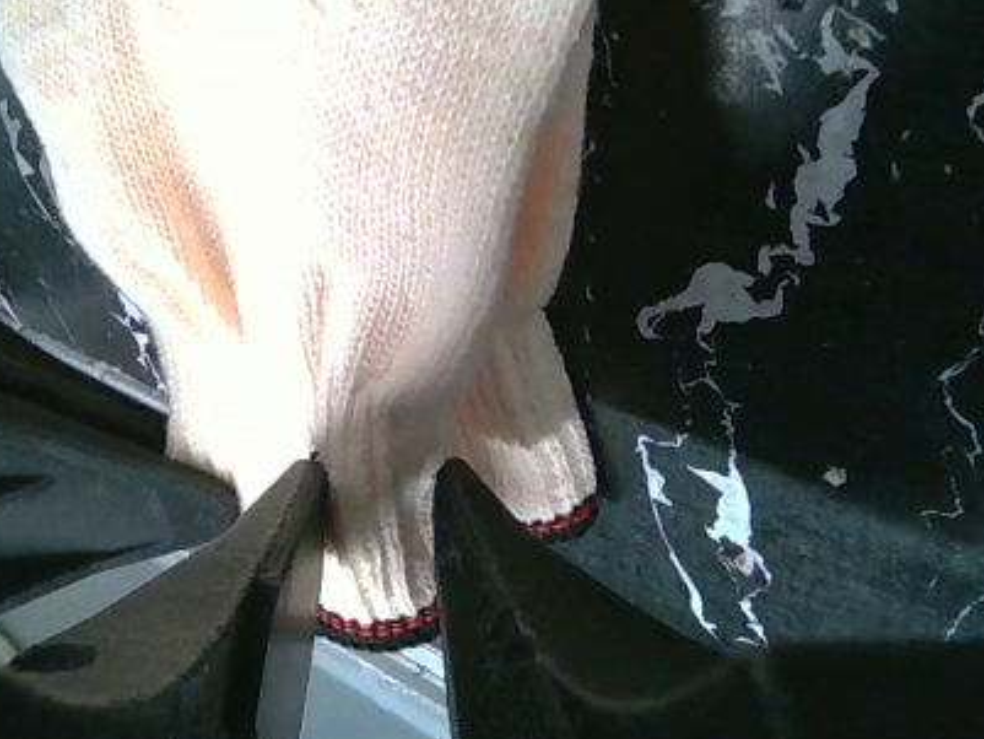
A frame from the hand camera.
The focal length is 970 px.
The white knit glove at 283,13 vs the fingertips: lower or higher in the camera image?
higher
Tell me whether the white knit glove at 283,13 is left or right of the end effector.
left
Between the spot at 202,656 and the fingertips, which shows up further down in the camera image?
the spot at 202,656
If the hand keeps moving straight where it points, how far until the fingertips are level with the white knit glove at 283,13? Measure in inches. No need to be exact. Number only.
1
